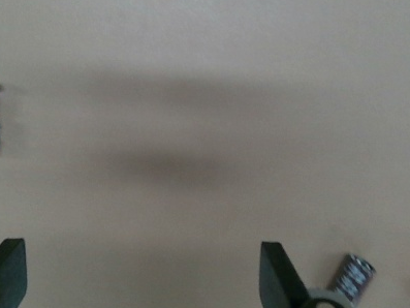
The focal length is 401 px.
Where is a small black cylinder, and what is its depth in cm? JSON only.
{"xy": [351, 273], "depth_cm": 43.4}
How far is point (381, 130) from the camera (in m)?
0.424
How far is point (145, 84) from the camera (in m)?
0.418
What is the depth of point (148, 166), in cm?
43.5
